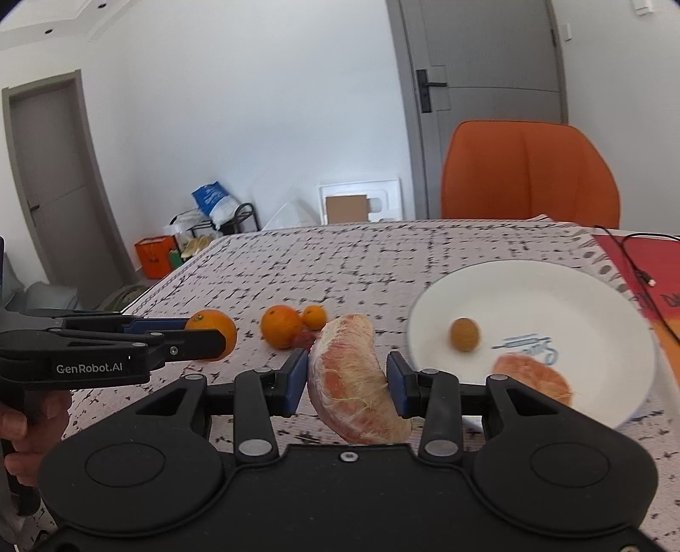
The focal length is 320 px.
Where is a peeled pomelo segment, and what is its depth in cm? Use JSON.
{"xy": [353, 382], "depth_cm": 11.6}
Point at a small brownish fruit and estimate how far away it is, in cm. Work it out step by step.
Position in the image: (464, 334)
Edge pixels: (464, 317), (464, 353)
Apparent size = 353 - 317 = 36 px
True size ≈ 2.8 cm
Distance = focal length · true size / apparent size = 320 · 2.8 / 36 = 24.9 cm
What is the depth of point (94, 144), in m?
1.863
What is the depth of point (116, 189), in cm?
217.0
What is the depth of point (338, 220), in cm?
179.9
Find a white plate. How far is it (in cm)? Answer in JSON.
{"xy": [595, 293], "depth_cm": 22.7}
